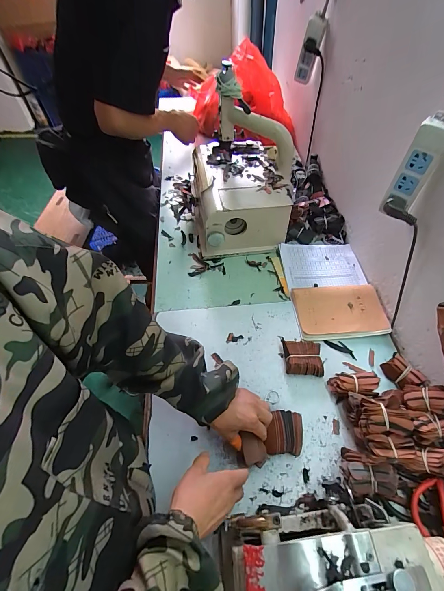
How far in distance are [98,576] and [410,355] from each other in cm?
62.8

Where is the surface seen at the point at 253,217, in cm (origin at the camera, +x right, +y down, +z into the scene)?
(8.1, -19.6, 73.0)

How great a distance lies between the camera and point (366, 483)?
1.439ft

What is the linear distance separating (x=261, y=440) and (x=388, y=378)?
0.978 feet

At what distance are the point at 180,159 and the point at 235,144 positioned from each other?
31.5 centimetres

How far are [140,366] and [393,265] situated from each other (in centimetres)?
56.7

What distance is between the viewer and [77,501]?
261mm

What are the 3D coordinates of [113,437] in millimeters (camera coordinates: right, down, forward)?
(-124, 166, 347)

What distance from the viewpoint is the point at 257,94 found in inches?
42.65

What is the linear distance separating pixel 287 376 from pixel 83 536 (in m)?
0.420

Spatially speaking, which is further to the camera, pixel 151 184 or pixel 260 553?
pixel 151 184

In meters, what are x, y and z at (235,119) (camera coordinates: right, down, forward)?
(0.038, -0.454, 0.761)

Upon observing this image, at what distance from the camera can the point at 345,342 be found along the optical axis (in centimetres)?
63.8

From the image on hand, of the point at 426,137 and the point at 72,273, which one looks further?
the point at 426,137

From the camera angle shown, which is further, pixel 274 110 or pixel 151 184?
pixel 274 110

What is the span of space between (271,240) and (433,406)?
520 millimetres

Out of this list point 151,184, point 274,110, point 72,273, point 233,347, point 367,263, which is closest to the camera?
point 72,273

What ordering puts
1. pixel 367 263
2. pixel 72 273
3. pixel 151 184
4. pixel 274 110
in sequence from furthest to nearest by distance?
pixel 274 110 → pixel 151 184 → pixel 367 263 → pixel 72 273

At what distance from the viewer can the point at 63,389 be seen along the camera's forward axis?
10.85 inches

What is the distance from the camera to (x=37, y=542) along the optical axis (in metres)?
0.224

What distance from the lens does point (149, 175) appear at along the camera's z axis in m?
0.938

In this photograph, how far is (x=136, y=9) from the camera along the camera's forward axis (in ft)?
1.977

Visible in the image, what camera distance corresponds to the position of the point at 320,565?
312mm
